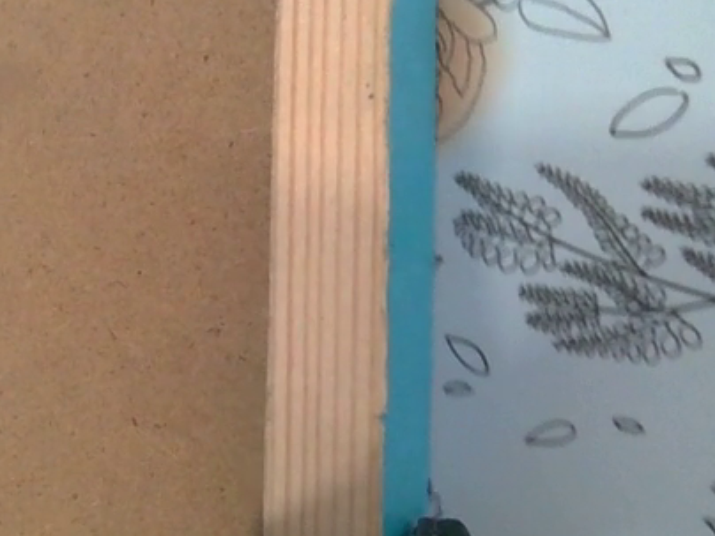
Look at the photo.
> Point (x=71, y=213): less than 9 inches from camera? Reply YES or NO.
YES
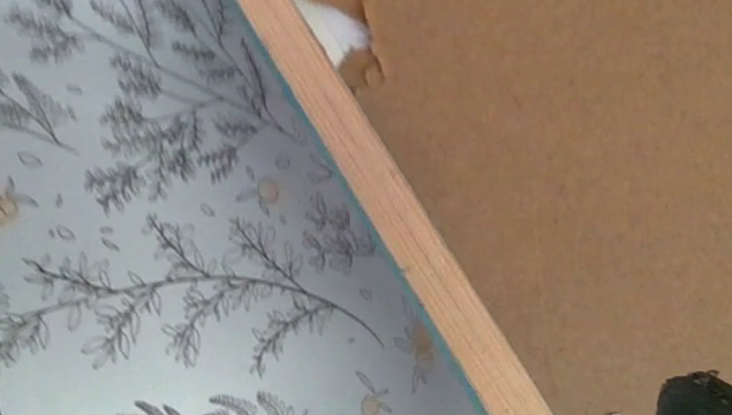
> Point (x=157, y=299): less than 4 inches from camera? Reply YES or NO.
NO
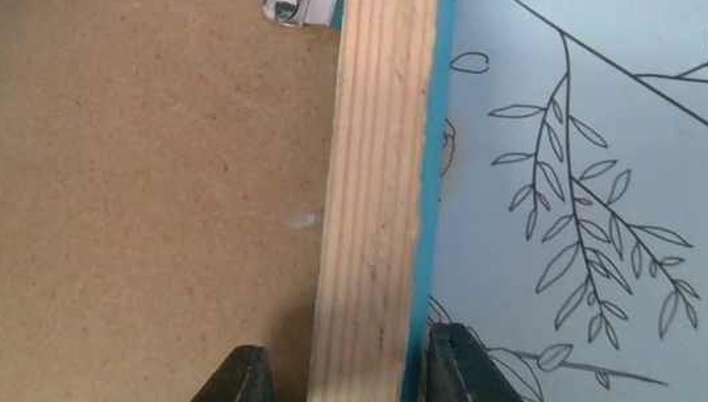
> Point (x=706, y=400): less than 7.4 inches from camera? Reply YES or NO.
YES
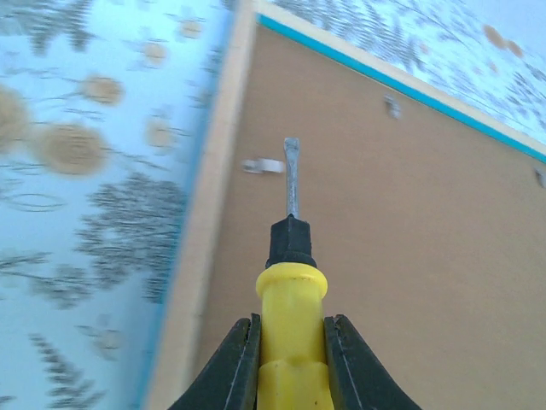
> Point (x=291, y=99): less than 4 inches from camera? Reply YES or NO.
NO
